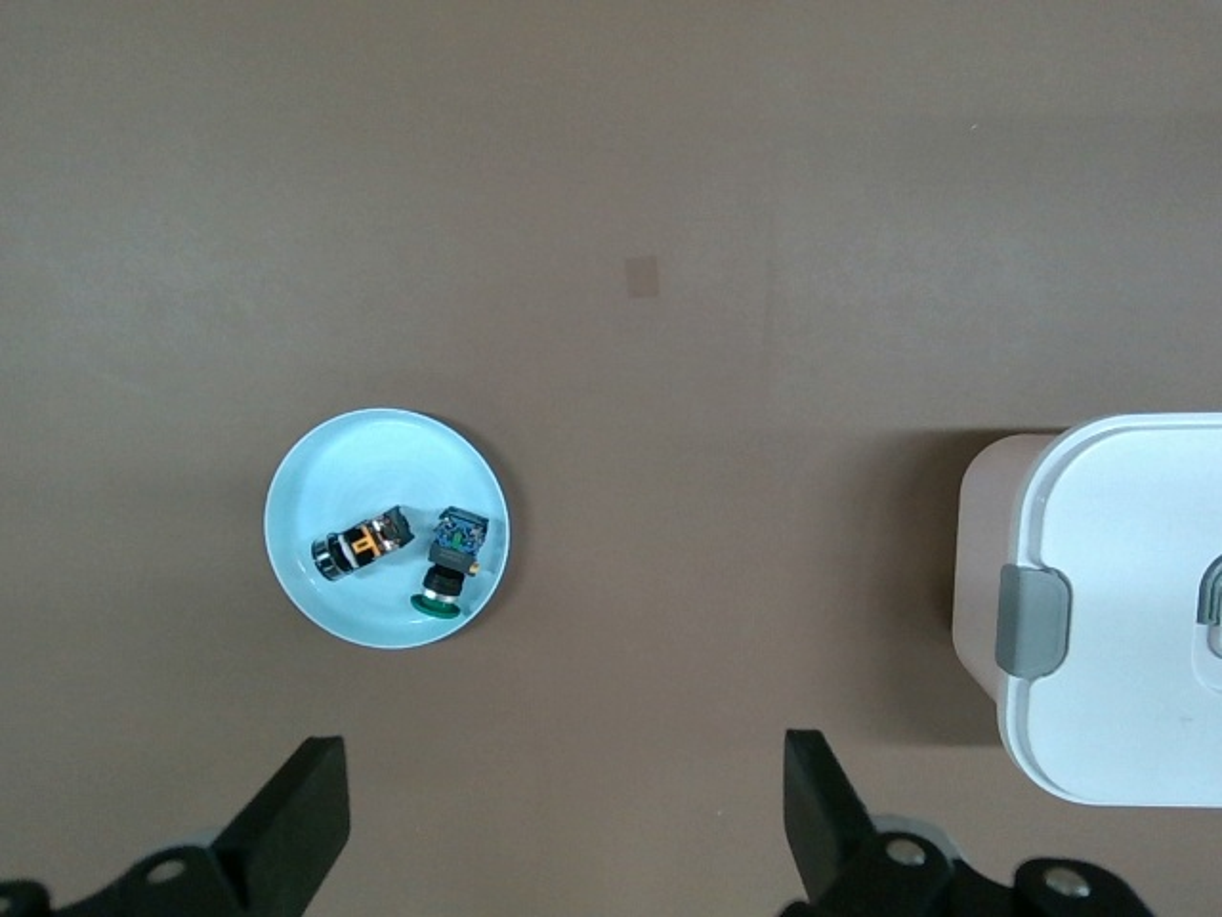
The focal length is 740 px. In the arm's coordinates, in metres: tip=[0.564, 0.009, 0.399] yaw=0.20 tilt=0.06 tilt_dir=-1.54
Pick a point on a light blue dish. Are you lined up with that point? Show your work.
Light blue dish: at (375, 459)
Where the gripper would land: (608, 472)
Gap right in the image ≈ -0.179 m
Gap up in the image ≈ 0.014 m
Image right, in the arm's axes = (cos(yaw), sin(yaw)) = (cos(0.20), sin(0.20)) = (0.980, 0.199)
Image up, in the arm's axes = (-sin(yaw), cos(yaw)) = (-0.199, 0.980)
Move = gap right × image right + gap up × image up = -0.179 × (0.980, 0.199) + 0.014 × (-0.199, 0.980) = (-0.178, -0.022) m
Goal = tip + move = (0.564, 0.009) + (-0.178, -0.022) = (0.386, -0.013) m
Distance to move = √((-0.178)² + (-0.022)²) = 0.179 m
Lined up (within 0.02 m)? 0.179 ≥ 0.02, so no
